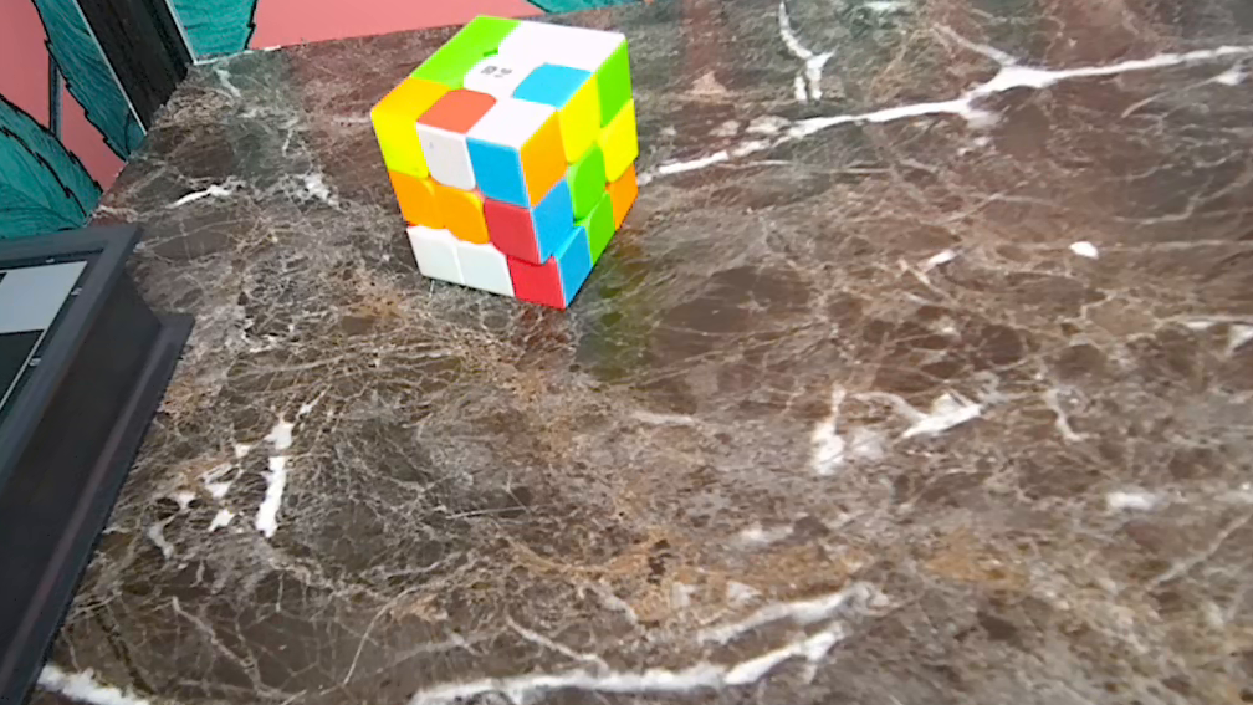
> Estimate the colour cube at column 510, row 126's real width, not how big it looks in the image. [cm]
approx. 7.8 cm
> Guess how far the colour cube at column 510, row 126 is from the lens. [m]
approx. 0.224 m
